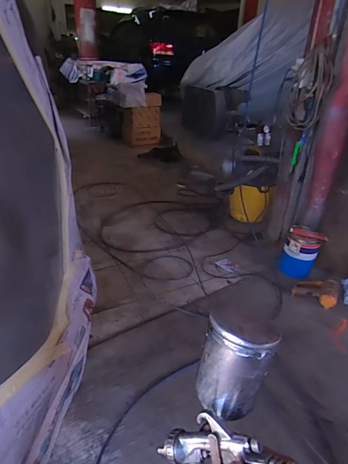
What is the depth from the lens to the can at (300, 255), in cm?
160.2
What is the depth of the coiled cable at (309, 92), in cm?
139.9
